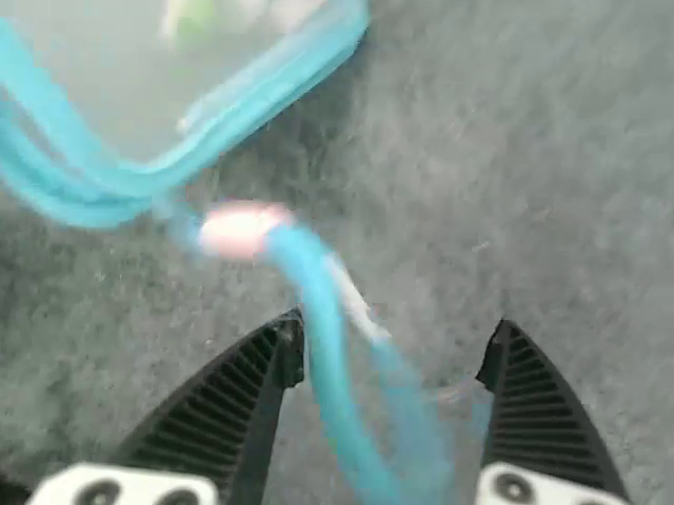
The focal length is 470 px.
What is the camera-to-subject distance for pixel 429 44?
295 mm

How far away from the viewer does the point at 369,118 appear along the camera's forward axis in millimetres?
288

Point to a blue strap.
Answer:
(328,327)

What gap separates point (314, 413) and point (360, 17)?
0.24 m

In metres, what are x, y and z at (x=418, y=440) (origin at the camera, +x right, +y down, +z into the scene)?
(0.046, 0.120, 0.305)

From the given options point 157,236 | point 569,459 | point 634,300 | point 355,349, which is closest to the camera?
point 569,459

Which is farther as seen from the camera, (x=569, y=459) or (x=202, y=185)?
(x=202, y=185)

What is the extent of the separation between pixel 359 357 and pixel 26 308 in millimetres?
188

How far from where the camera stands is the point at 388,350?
0.30 meters

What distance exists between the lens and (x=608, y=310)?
1.066 feet

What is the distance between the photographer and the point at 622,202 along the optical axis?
0.33m

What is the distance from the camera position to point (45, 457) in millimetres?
265

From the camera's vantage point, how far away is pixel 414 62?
0.29 m

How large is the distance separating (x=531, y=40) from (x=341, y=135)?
143mm

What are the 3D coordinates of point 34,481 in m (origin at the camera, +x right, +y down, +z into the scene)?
(-0.175, 0.128, 0.264)

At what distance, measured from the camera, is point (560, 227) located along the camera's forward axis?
0.32m

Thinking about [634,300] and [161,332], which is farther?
[634,300]

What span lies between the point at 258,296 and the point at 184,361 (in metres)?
0.06
